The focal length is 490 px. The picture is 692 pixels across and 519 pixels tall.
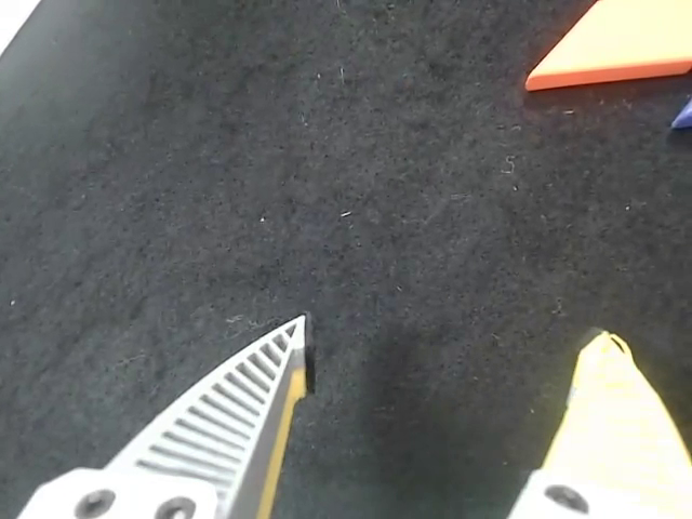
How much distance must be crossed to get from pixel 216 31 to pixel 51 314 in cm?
11.3

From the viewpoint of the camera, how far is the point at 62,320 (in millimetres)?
161

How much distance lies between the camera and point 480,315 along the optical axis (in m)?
0.144

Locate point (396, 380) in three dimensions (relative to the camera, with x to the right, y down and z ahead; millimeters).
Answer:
(18, 37, 143)

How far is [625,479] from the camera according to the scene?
85 mm

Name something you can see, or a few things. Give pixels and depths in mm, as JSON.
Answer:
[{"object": "orange parallelogram", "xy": [616, 43], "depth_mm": 151}]

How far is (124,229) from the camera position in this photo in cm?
16.5

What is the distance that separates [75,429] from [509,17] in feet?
0.633

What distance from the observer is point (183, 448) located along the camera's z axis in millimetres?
87

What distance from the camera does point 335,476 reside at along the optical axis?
140 mm

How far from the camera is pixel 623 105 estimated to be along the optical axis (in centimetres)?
15.4

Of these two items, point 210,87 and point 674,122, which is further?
point 210,87

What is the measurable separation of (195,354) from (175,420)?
6.0 cm

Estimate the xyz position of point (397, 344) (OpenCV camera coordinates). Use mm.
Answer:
(19, 27, 146)

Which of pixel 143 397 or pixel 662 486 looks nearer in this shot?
pixel 662 486

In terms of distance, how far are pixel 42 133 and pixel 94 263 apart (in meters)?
0.055

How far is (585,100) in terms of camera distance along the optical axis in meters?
0.156

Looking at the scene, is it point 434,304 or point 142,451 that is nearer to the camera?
point 142,451
